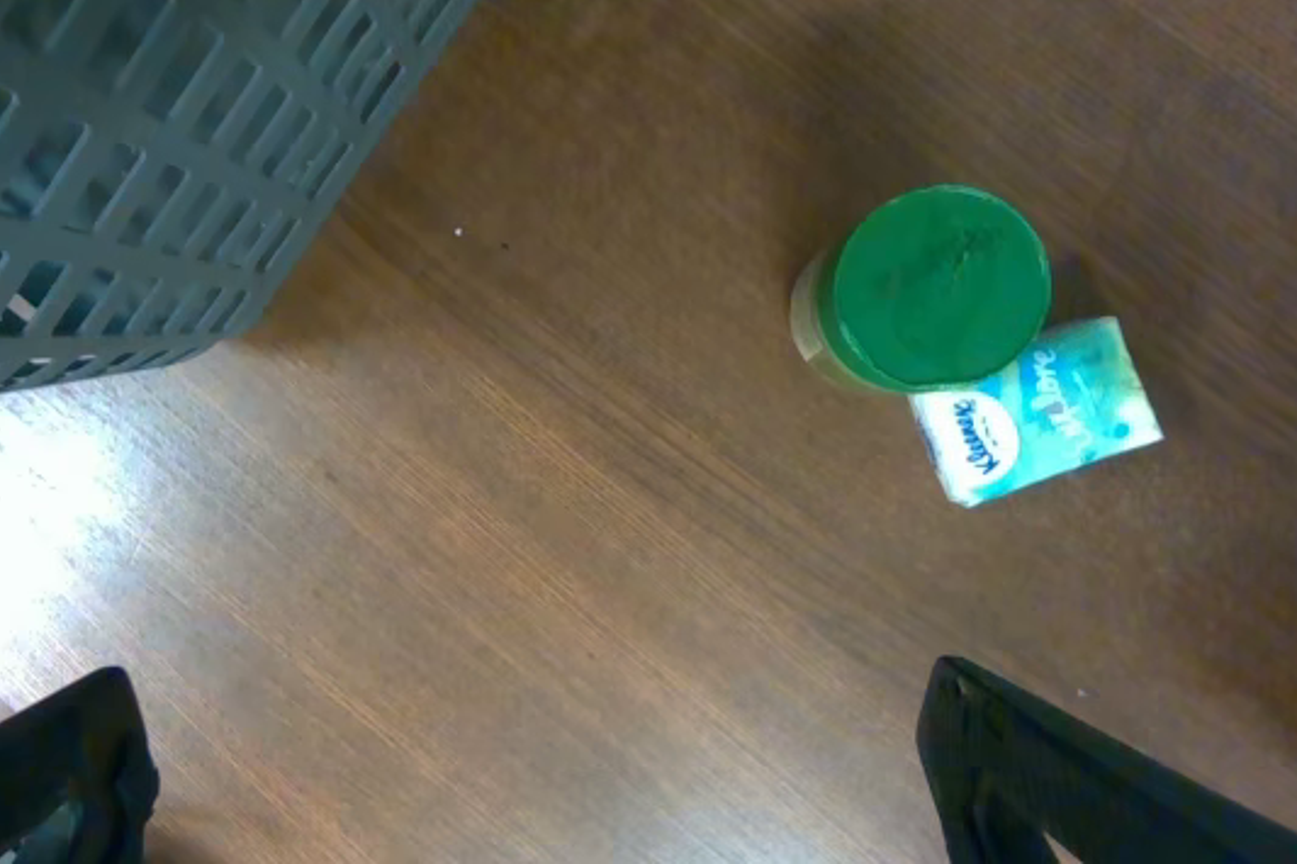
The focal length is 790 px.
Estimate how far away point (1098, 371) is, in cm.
29.5
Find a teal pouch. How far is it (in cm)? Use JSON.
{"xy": [1047, 417], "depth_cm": 29.8}
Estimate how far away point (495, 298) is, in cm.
36.0
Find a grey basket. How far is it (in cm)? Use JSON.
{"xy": [62, 156], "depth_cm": 18.4}
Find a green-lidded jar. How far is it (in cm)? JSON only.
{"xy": [921, 303], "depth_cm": 25.2}
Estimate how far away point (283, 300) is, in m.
0.38
